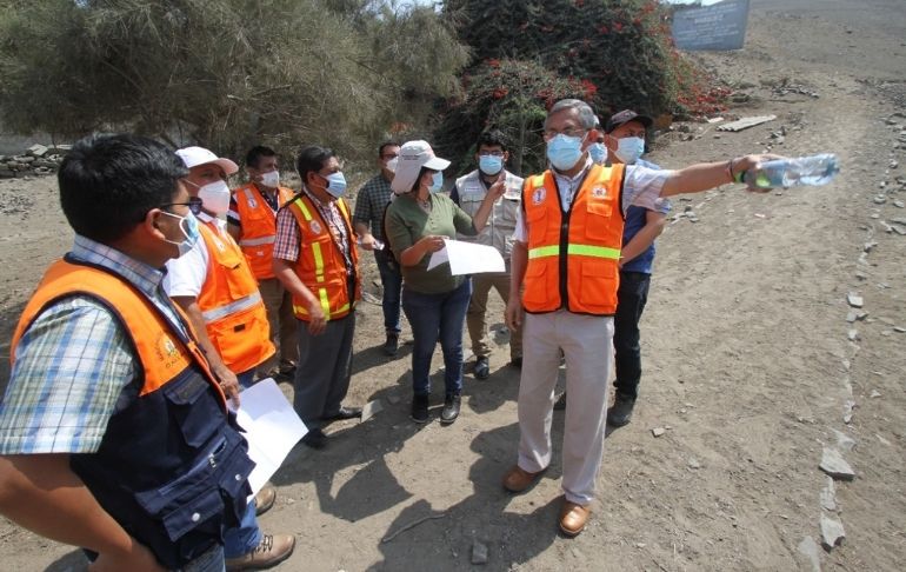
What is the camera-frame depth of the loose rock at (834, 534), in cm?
259.0
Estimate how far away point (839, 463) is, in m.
3.023
